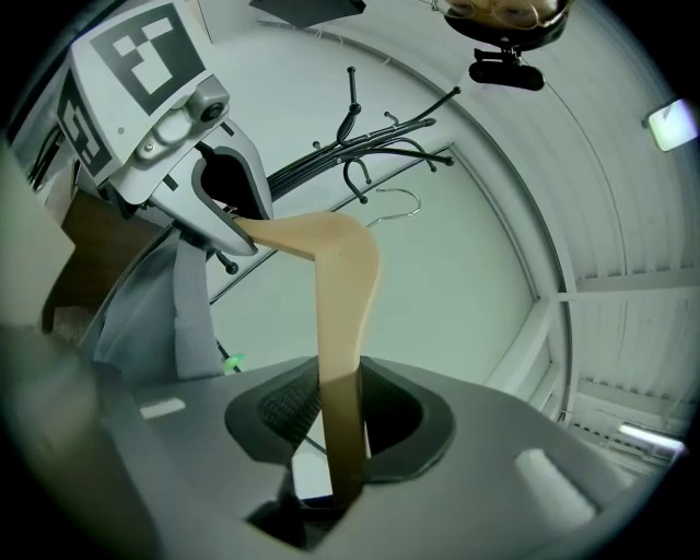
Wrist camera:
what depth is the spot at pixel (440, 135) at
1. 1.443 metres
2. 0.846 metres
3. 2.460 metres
2
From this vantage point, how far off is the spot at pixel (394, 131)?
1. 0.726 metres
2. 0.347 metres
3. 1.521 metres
2
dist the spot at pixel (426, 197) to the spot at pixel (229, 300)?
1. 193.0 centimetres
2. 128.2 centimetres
2
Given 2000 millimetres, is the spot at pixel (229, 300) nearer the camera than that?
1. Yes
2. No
1
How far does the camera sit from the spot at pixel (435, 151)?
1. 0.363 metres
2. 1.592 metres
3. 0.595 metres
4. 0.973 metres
4
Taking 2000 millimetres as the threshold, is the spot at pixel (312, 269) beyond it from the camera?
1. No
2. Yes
1
